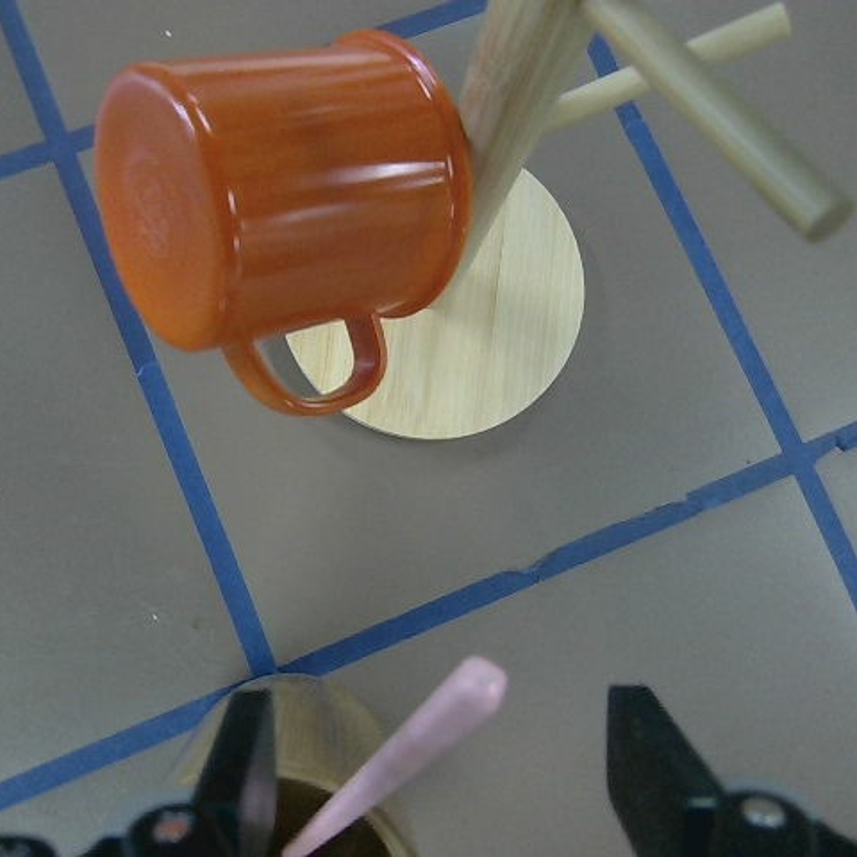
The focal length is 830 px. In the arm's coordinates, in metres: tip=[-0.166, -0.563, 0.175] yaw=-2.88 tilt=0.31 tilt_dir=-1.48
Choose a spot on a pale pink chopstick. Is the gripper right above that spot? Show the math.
Pale pink chopstick: pixel (409, 756)
Where the gripper would land: (437, 727)
Gap right in the image ~ -0.006 m
Gap up in the image ~ -0.003 m
Image right, in the arm's axes = (cos(yaw), sin(yaw)) = (cos(-2.88), sin(-2.88)) = (-0.966, -0.259)
Image up, in the arm's axes = (-sin(yaw), cos(yaw)) = (0.259, -0.966)
Move = gap right * image right + gap up * image up = -0.006 * (-0.966, -0.259) + (-0.003) * (0.259, -0.966) = (0.005, 0.004) m
Target = tip + move = (-0.166, -0.563) + (0.005, 0.004) = (-0.161, -0.559) m
Distance to move = sqrt(0.005**2 + 0.004**2) = 0.006 m
Lined up (within 0.02 m)? 0.006 < 0.02, so yes
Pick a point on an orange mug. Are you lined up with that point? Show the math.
Orange mug: pixel (286, 179)
Where the gripper would land: (437, 727)
Gap right in the image ~ -0.028 m
Gap up in the image ~ 0.114 m
Image right, in the arm's axes = (cos(yaw), sin(yaw)) = (cos(-2.88), sin(-2.88)) = (-0.966, -0.259)
Image up, in the arm's axes = (-sin(yaw), cos(yaw)) = (0.259, -0.966)
Move = gap right * image right + gap up * image up = -0.028 * (-0.966, -0.259) + 0.114 * (0.259, -0.966) = (0.057, -0.103) m
Target = tip + move = (-0.166, -0.563) + (0.057, -0.103) = (-0.109, -0.666) m
Distance to move = sqrt(0.057**2 + (-0.103)**2) = 0.118 m
Lined up (within 0.02 m)? 0.118 >= 0.02, so no
